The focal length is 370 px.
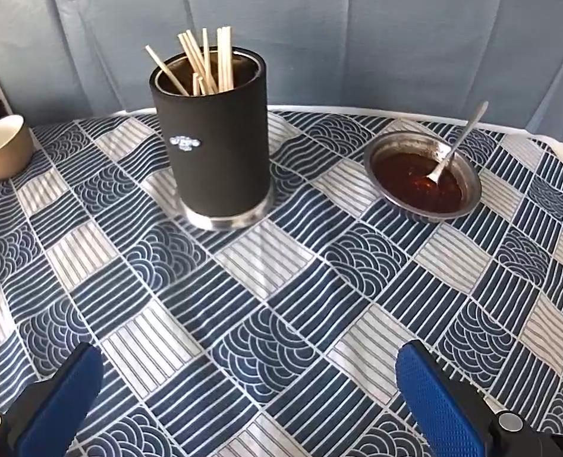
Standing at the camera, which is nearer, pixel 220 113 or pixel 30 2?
pixel 220 113

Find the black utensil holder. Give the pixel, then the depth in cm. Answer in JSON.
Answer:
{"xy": [208, 139], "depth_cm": 31.0}

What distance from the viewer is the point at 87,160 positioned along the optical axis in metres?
0.478

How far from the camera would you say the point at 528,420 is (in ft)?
0.852

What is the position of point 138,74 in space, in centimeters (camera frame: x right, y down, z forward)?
(-20.9, -23.4, 48.5)

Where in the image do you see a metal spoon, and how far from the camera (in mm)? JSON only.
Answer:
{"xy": [457, 145], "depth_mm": 428}

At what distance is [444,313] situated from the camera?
0.336 metres

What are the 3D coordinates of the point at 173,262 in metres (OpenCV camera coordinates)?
(-0.111, 0.035, 0.367)

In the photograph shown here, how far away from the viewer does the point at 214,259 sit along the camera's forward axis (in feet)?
1.224

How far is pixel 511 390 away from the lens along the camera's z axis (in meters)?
0.281

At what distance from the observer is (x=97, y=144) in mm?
499

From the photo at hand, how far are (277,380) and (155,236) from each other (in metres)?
0.202

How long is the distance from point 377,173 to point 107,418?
38.0 centimetres

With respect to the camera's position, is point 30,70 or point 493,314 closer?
point 493,314

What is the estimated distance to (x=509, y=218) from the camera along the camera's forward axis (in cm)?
41.7

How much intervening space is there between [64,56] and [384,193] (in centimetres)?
50.1

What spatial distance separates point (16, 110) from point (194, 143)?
479 millimetres

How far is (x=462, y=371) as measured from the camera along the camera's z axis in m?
0.298

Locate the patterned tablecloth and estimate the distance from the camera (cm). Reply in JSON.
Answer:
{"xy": [276, 335], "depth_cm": 32.3}

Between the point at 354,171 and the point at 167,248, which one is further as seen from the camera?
the point at 354,171
